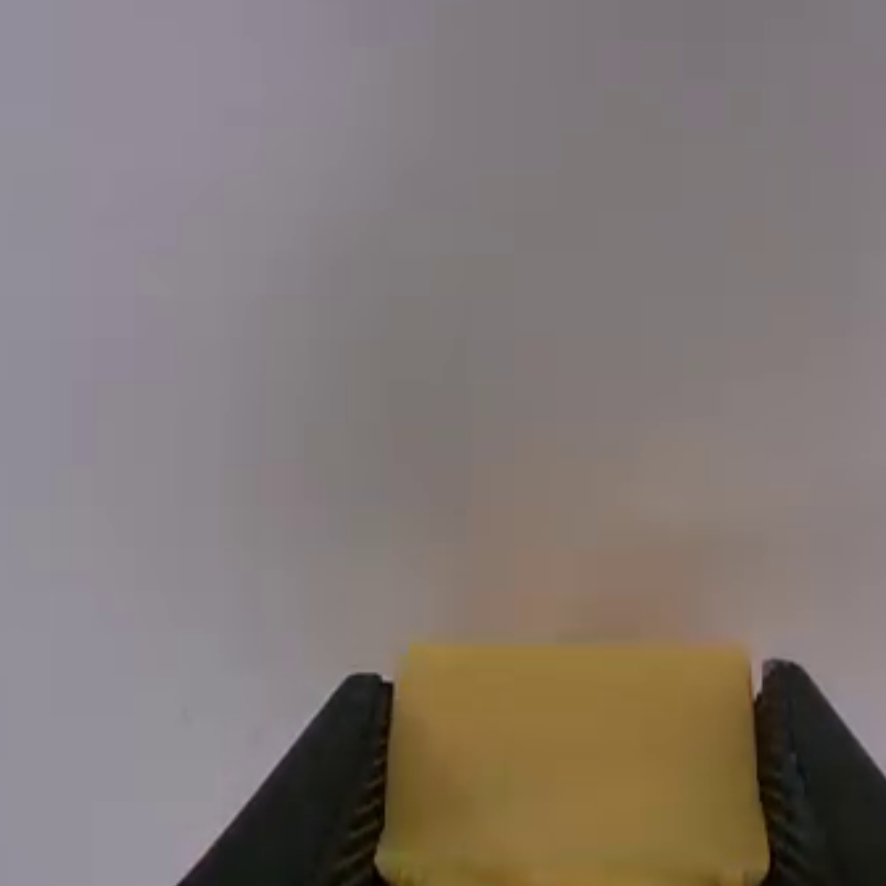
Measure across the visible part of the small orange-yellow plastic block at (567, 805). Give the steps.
Real size ≈ 3.0 cm
Edge pixels: (386, 805), (758, 805)
Size in pixels = 758 - 386 = 372 px
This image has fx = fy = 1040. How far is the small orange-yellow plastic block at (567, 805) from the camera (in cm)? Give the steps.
Distance from the camera = focal length * real size / size in pixels = 1040 * 3.0 / 372 = 8.4 cm
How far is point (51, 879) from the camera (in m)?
0.14
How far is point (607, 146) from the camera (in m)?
0.10
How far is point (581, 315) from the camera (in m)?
0.11
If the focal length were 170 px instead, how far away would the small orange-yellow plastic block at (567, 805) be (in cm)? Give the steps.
Distance from the camera = focal length * real size / size in pixels = 170 * 3.0 / 372 = 1.4 cm
